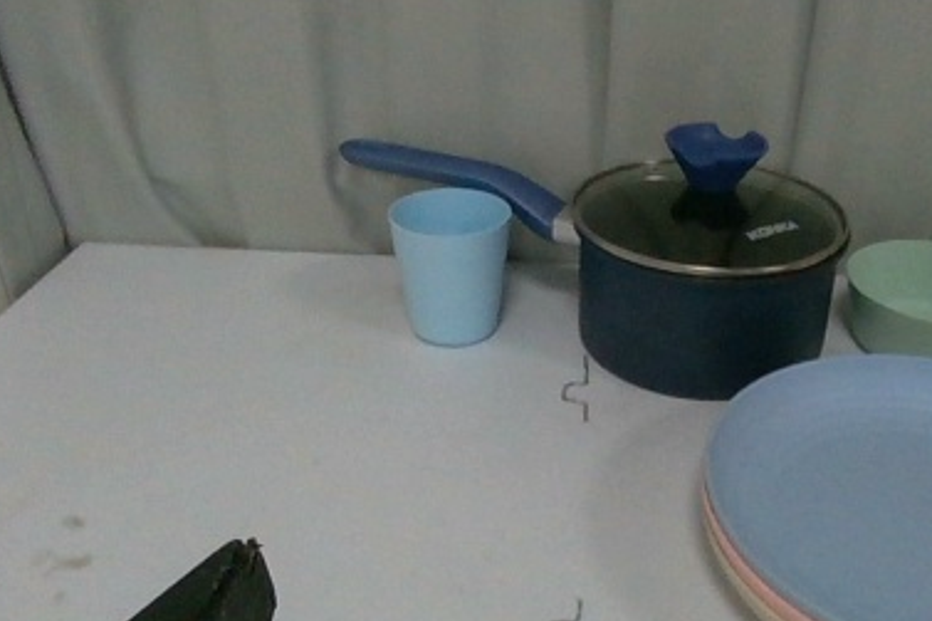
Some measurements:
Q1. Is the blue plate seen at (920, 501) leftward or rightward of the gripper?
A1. right

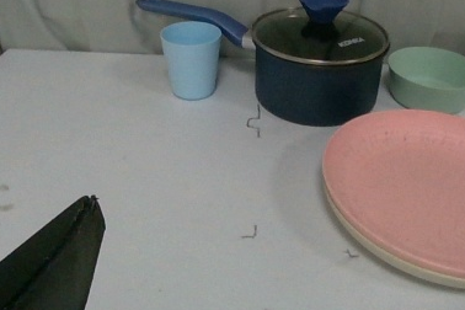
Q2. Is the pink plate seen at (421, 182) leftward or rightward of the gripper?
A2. right

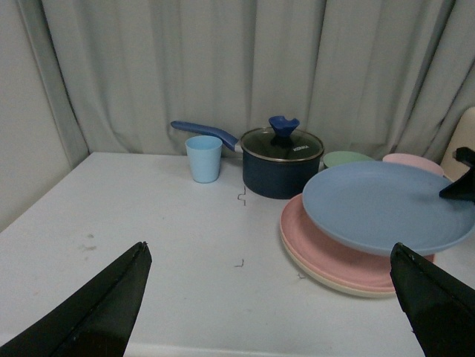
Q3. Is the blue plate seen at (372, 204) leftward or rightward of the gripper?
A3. right

